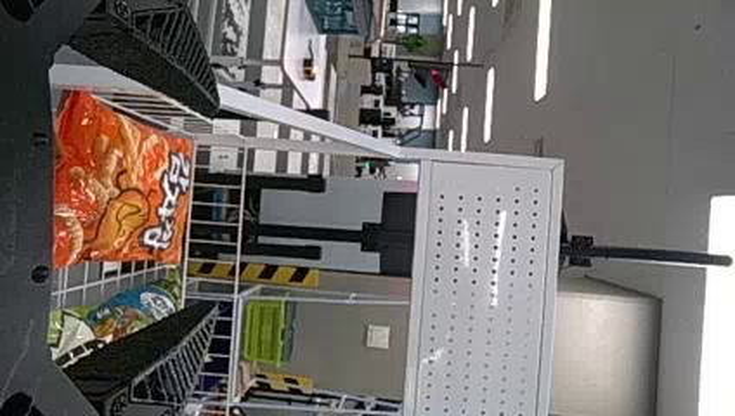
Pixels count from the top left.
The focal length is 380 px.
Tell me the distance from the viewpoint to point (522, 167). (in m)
0.504
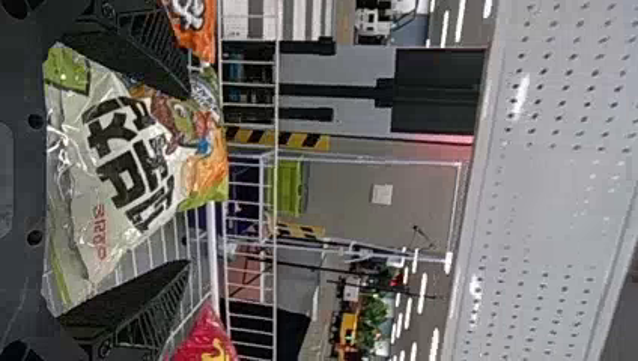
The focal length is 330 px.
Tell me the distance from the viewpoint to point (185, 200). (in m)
0.332
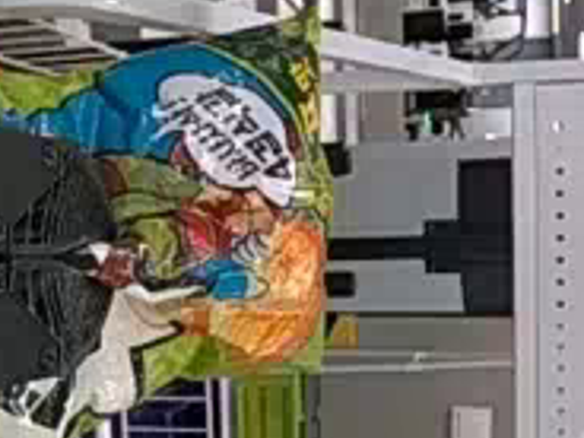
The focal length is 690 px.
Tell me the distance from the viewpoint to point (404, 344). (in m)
2.206
